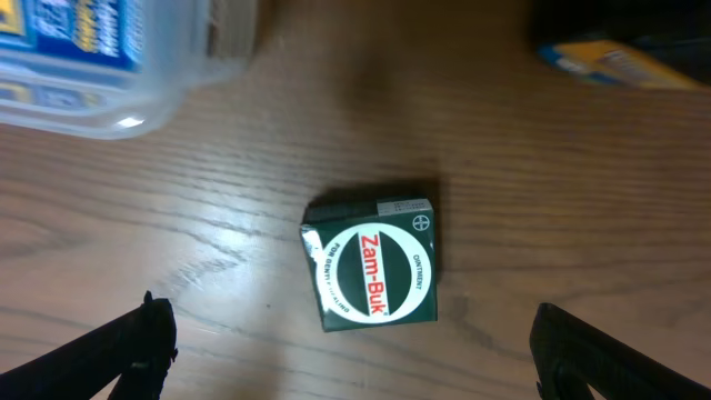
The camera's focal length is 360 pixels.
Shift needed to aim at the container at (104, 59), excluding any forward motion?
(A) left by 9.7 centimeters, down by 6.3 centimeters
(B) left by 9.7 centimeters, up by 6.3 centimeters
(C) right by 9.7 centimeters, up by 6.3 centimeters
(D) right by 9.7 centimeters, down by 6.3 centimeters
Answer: B
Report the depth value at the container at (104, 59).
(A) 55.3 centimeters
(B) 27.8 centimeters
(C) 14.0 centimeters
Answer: C
